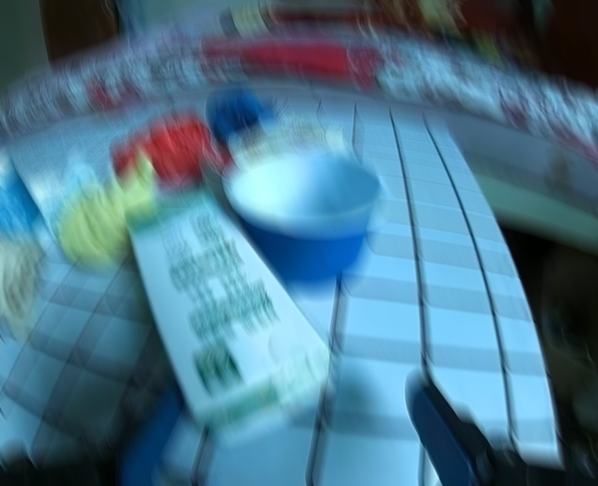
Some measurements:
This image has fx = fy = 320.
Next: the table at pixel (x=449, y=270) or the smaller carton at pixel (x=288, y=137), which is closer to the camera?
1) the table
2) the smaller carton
1) the table
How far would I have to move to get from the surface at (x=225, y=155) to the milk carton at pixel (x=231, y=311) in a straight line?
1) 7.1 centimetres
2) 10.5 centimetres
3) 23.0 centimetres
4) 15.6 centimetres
4) 15.6 centimetres
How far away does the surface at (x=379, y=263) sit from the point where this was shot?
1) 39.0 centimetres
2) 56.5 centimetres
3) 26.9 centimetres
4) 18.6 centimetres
4) 18.6 centimetres
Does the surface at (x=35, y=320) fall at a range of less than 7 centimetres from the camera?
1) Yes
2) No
2) No
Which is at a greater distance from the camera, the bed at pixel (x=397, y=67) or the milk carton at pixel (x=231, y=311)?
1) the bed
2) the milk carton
1) the bed
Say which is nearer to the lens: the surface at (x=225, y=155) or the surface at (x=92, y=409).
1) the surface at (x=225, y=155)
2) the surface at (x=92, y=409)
2) the surface at (x=92, y=409)
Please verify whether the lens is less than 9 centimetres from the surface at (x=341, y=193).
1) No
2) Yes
1) No
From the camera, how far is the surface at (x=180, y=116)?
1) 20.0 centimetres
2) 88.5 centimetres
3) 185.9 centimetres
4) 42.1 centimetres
4) 42.1 centimetres
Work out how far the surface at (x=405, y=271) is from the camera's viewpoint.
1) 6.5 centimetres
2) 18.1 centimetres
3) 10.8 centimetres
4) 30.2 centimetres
2) 18.1 centimetres
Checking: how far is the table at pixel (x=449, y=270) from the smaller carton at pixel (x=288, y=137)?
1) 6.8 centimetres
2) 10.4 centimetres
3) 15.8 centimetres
3) 15.8 centimetres
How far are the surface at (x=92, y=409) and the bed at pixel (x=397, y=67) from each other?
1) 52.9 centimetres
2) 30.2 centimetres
1) 52.9 centimetres
